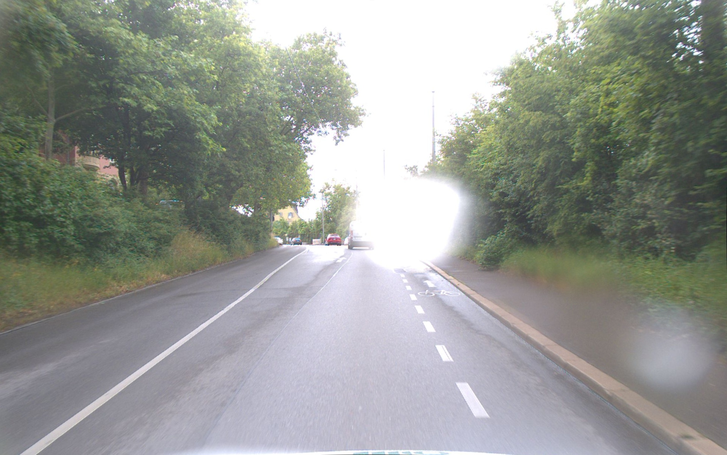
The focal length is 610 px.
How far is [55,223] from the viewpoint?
15.0 metres

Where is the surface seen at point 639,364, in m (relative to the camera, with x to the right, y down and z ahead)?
(2.80, 1.38, 6.34)

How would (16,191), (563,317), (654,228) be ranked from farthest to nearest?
(16,191) → (654,228) → (563,317)

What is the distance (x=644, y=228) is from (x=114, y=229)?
40.9ft

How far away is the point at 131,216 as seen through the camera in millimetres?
18418

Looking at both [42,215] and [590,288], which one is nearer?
[590,288]

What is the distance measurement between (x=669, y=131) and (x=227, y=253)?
81.8 ft

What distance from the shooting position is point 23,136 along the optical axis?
11437 millimetres

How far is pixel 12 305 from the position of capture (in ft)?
36.0

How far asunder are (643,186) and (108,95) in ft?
69.6

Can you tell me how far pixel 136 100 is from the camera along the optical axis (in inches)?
849

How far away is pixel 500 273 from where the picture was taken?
17.9m

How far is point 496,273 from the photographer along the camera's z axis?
18.0 metres

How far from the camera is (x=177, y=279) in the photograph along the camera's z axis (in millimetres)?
20530

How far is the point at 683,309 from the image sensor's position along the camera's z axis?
782 centimetres

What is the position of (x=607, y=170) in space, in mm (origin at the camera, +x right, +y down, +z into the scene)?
(4848, -1040, 12477)

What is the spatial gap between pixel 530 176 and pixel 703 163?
24.3ft

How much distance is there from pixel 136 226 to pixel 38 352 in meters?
11.1

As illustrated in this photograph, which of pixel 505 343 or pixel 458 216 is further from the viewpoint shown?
pixel 458 216

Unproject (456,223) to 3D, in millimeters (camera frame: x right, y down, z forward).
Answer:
(4829, -41, 34049)

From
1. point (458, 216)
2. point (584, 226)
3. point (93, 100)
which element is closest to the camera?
point (584, 226)

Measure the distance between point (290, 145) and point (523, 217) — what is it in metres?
23.9

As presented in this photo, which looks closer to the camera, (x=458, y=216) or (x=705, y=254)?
(x=705, y=254)
